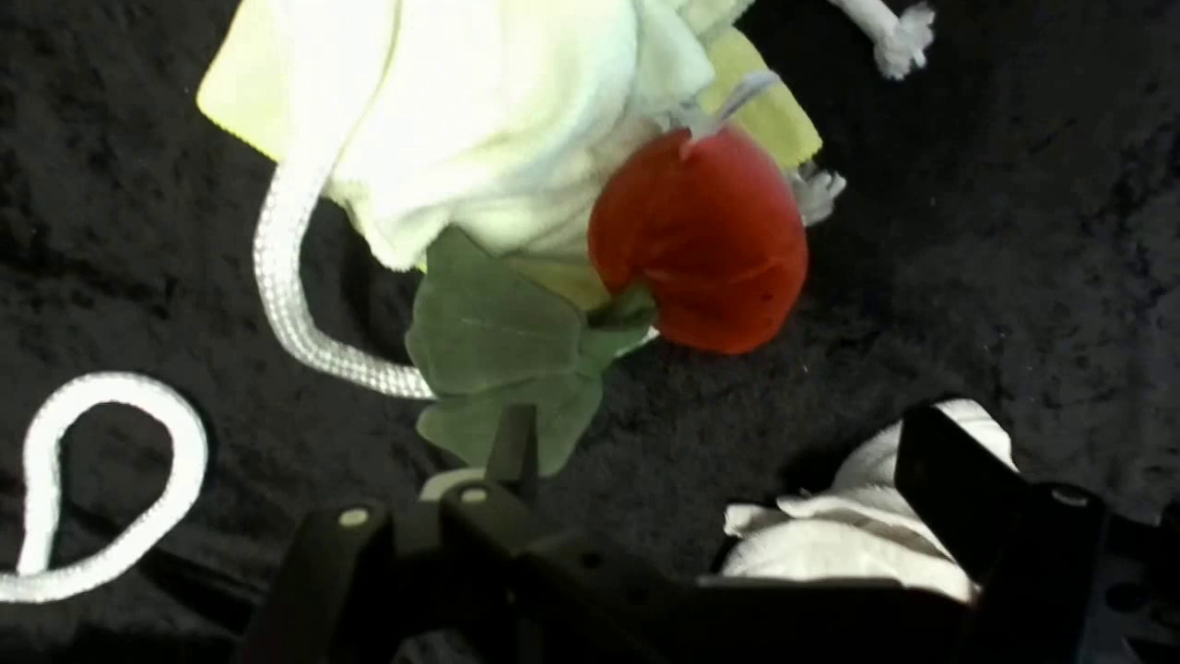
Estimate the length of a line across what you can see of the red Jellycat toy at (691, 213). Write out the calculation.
Physical size ≈ 7.7 cm
Opposite edges: (676, 131), (716, 350)
Size in the image = √((716 - 676)² + (350 - 131)²) = 223 px
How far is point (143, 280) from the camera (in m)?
0.304
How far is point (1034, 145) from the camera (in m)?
0.281
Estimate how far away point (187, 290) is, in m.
0.306
